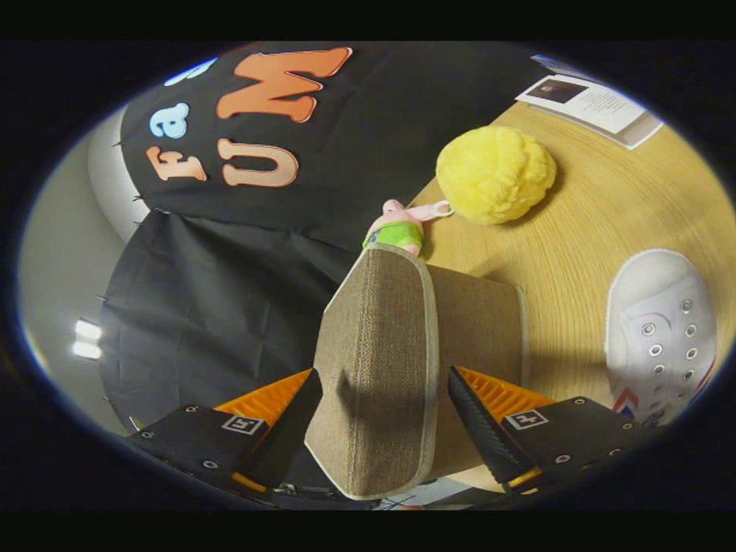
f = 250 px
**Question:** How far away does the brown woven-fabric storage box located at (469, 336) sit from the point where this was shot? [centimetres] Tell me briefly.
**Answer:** I'd estimate 17.4 centimeters.

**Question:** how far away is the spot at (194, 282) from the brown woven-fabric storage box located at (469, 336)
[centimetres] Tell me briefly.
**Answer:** That's roughly 103.6 centimeters.

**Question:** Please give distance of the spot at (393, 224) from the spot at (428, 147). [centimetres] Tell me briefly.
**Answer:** They're about 33.5 centimeters apart.

